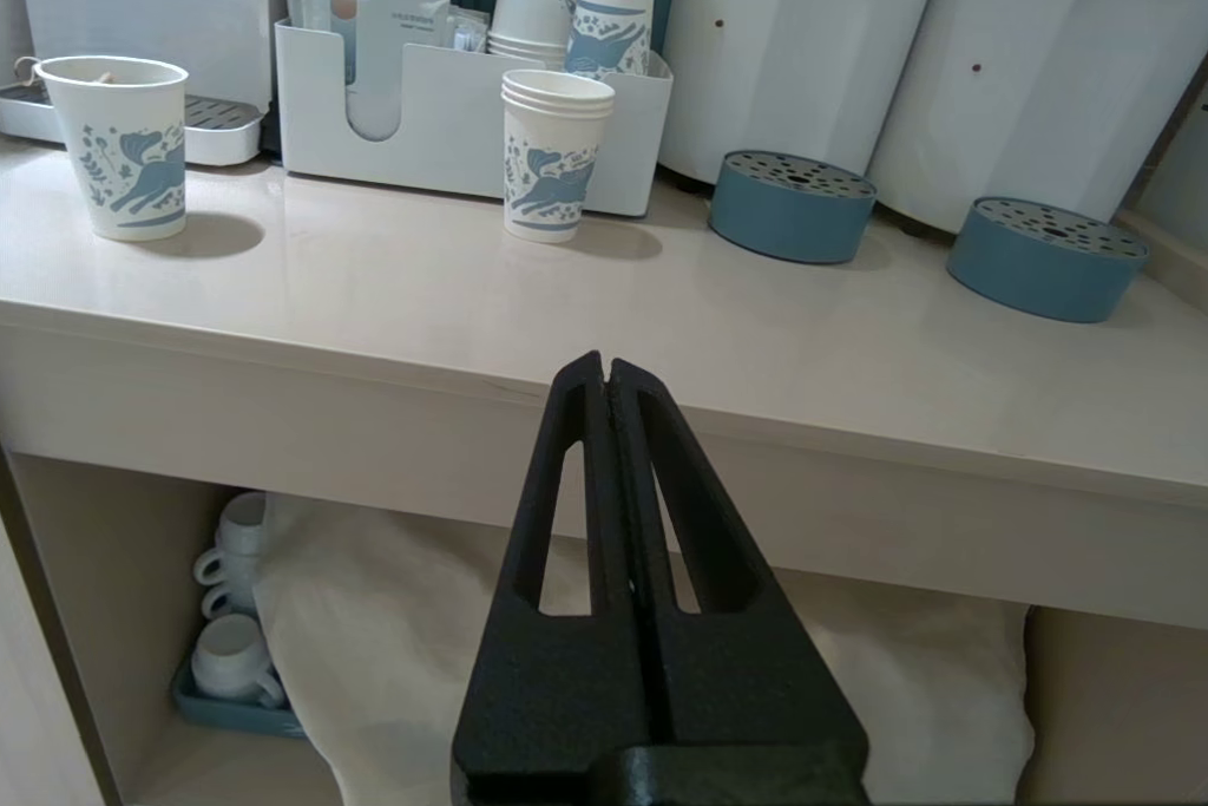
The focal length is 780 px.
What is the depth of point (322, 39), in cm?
52.3
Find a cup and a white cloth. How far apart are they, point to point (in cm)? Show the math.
Cup: at (117, 94), depth ≈ 39.9 cm
White cloth: at (374, 587), depth ≈ 67.4 cm
Gap across the image ≈ 32.4 cm
Depth gap = 67.4 − 39.9 = 27.5 cm
Straight-line distance = √(gap across the image² + depth gap²) = √(32.4² + 27.5²) = 42.5 cm
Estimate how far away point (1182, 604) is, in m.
0.436
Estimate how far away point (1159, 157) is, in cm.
73.4
